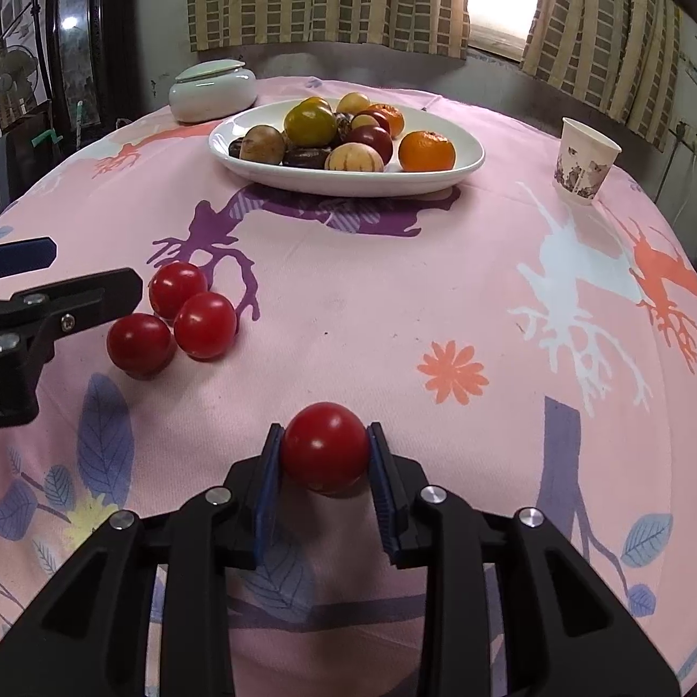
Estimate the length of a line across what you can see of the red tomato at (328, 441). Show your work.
Physical span: about 3.1 cm
Edge pixels: (312, 491), (341, 405)
Span in pixels = sqrt((341 - 312)^2 + (491 - 405)^2) = 91 px
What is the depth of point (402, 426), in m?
0.130
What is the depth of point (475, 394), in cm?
13.7
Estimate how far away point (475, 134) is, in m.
0.328
